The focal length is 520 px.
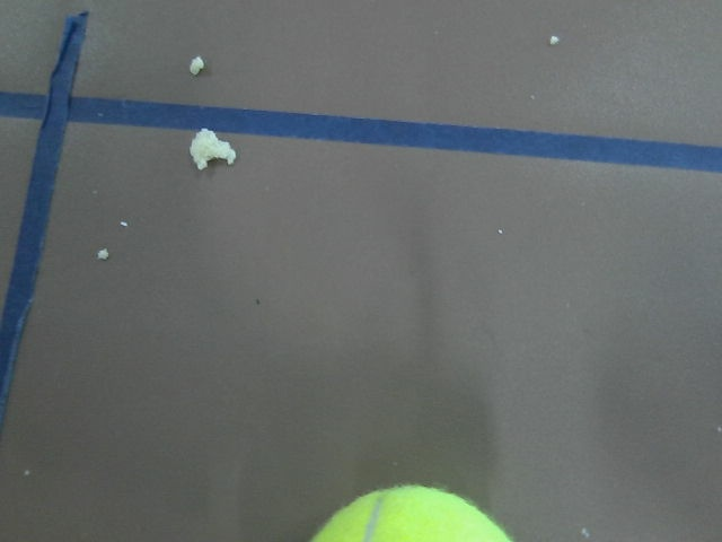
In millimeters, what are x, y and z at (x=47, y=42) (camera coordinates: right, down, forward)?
(-123, -91, 205)

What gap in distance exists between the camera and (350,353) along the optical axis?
0.185 m

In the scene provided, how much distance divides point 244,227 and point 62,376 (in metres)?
0.083

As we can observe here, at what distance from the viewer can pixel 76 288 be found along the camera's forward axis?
0.624 ft

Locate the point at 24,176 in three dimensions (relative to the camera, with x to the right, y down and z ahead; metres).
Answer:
(-0.127, -0.037, 0.197)

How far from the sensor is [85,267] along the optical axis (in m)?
0.191

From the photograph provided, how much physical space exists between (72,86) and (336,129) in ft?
0.341

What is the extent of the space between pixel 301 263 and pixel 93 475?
0.102 m

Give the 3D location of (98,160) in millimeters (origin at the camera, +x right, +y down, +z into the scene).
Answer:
(-99, -43, 197)

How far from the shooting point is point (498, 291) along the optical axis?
0.188 m

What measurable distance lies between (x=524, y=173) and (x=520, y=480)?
0.356 feet

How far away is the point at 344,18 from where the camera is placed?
205 millimetres

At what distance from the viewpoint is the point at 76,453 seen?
0.595ft

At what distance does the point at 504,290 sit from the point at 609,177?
0.058 metres

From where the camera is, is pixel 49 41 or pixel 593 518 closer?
pixel 593 518

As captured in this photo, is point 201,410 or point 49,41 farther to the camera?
point 49,41

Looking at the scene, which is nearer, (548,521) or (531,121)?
(548,521)

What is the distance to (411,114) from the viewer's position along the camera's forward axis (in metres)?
0.198

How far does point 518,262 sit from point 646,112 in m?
0.077

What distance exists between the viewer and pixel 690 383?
0.182 meters

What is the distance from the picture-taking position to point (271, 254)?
19.1 cm
